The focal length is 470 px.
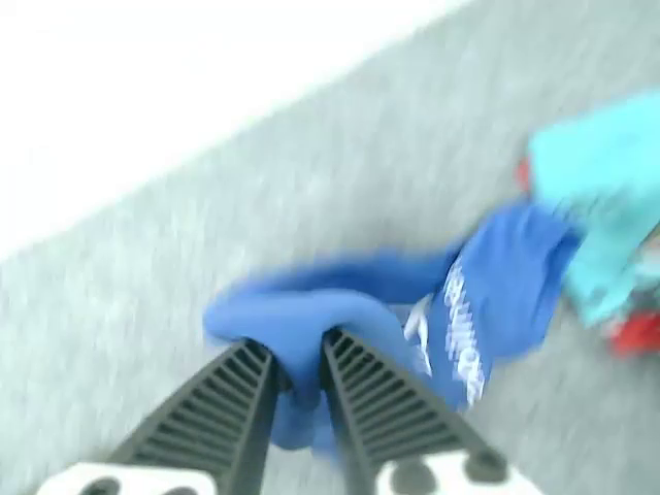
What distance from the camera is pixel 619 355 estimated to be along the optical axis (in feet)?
1.136

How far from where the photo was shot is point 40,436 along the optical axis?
34.1 centimetres

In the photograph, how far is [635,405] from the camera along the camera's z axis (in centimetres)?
33.5

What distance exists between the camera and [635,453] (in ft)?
1.065

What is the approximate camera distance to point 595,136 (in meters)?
0.379

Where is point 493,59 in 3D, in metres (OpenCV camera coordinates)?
(0.153, -0.163, 0.417)

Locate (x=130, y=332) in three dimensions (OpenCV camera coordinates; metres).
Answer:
(-0.144, 0.067, 0.355)

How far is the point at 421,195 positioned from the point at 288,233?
0.113m

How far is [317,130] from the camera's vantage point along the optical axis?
0.400 m

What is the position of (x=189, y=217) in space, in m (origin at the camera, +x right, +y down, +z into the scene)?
(-0.107, -0.021, 0.380)

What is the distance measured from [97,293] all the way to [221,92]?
196mm

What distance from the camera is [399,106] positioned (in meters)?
0.405

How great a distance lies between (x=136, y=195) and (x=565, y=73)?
0.384 m

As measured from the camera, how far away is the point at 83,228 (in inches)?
14.94

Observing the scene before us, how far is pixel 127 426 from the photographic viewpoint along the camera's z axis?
0.338 m

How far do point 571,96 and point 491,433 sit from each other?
0.291 metres

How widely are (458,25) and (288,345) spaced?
1.315ft

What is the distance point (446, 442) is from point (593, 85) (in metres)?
0.433
